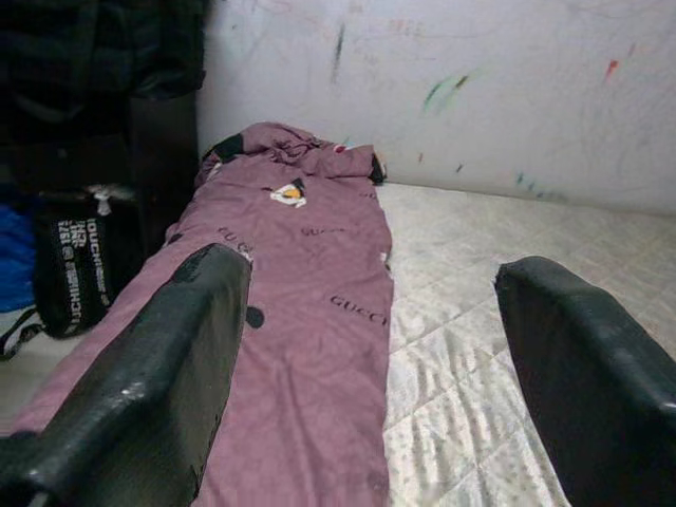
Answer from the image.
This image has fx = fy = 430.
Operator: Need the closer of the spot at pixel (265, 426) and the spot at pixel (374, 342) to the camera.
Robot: the spot at pixel (265, 426)
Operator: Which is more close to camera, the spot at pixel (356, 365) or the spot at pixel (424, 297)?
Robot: the spot at pixel (356, 365)
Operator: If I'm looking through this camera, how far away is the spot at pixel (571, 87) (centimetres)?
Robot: 115.0 cm
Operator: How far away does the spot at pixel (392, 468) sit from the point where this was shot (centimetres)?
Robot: 47.5 cm
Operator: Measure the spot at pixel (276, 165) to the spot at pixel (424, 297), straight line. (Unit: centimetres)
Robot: 56.9 cm
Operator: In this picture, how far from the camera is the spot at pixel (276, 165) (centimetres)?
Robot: 113.1 cm
